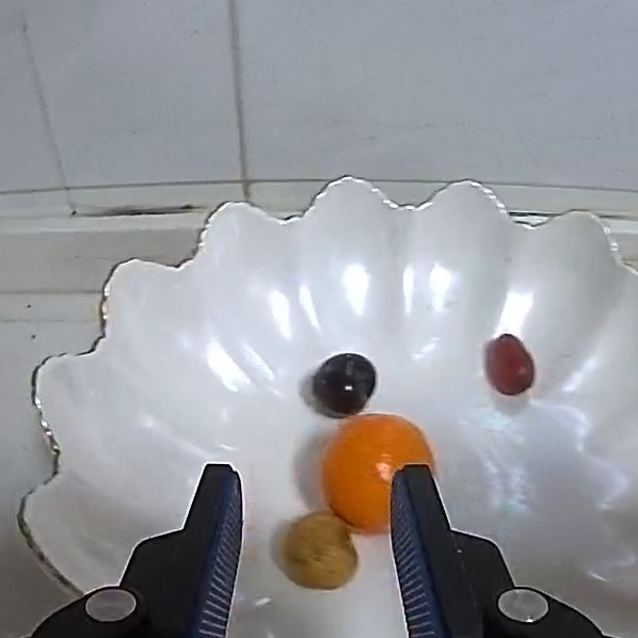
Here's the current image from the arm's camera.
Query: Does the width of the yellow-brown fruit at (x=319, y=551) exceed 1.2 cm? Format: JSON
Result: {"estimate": true}
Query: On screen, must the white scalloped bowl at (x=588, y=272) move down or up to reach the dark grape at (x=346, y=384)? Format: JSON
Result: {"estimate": "down"}
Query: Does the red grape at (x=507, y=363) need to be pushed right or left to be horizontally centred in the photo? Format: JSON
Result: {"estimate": "left"}
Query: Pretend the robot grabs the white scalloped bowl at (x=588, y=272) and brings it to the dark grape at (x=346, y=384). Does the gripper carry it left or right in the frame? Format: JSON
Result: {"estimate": "left"}
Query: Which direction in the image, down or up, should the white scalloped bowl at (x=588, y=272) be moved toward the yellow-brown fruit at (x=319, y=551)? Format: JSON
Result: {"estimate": "down"}
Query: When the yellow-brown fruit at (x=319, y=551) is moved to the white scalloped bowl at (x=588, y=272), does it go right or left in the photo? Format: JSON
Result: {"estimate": "right"}
